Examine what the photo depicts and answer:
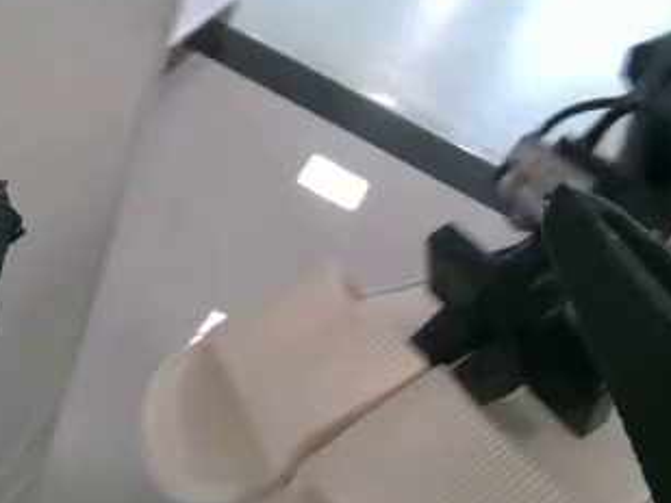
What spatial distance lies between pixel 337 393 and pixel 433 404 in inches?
1.74

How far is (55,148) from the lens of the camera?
0.290 meters

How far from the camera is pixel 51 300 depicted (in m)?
0.377

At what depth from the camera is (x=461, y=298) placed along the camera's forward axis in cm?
35.3

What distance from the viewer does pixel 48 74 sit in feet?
0.846

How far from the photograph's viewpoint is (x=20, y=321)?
352mm

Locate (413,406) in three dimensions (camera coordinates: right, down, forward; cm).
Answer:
(3.4, 7.2, 34.4)

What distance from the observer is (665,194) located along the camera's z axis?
1.038 feet

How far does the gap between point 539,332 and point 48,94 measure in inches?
9.20

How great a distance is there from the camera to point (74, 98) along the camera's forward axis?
28.8cm

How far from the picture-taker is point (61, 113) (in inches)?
11.09

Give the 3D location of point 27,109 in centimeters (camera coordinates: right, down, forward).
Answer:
(-11.5, -5.3, 25.3)

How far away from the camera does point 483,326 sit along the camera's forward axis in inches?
13.55

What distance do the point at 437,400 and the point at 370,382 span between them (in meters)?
0.032

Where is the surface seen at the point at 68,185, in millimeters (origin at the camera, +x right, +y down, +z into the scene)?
(-126, -31, 323)
